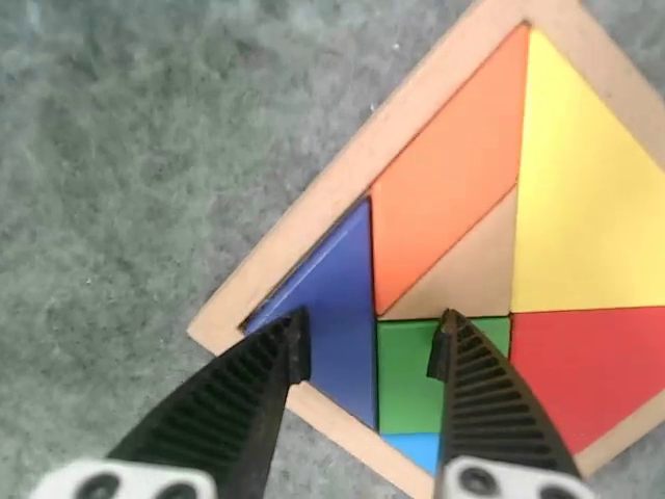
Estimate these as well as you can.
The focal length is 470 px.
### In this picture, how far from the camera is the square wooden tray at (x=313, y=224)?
12cm

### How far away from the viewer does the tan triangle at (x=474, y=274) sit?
12cm

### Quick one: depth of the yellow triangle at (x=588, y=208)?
11cm

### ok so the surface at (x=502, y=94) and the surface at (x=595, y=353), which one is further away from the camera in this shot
The surface at (x=595, y=353)

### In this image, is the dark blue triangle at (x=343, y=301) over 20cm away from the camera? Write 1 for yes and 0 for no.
0

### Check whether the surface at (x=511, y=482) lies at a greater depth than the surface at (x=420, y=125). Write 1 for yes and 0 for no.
0

